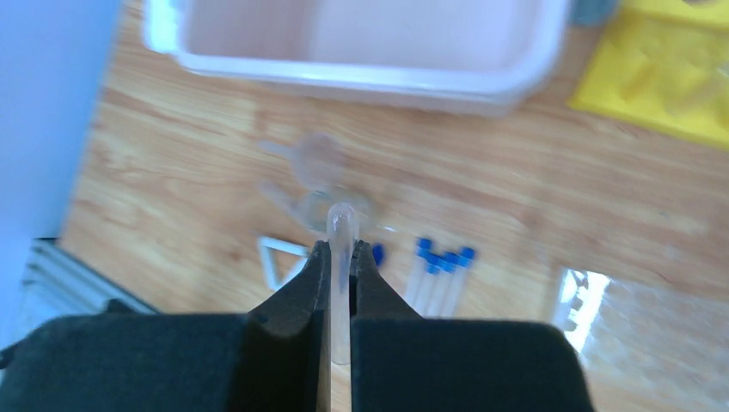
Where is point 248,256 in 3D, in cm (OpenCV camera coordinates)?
(-13.3, 6.2, 43.8)

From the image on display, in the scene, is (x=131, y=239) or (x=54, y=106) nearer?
(x=131, y=239)

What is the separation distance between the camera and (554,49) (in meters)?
0.192

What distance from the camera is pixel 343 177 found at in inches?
15.62

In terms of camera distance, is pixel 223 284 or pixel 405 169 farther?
pixel 223 284

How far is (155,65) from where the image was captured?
52.6 cm

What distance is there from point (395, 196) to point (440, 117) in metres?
0.089

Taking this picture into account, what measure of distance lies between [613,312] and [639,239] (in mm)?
62

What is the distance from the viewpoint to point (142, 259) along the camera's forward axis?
51.1 cm

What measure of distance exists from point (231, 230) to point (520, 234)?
324mm

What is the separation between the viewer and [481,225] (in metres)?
0.338

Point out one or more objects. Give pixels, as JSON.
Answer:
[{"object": "clear tube", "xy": [341, 225]}]

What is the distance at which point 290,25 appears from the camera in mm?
406

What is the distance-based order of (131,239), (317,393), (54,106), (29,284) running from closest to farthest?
(317,393), (131,239), (54,106), (29,284)

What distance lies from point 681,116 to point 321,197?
1.041ft

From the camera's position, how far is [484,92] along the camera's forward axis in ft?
0.669

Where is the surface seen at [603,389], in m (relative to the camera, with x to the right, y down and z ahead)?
(0.194, 0.148, 0.292)

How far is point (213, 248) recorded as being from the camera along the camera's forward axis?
46.1cm
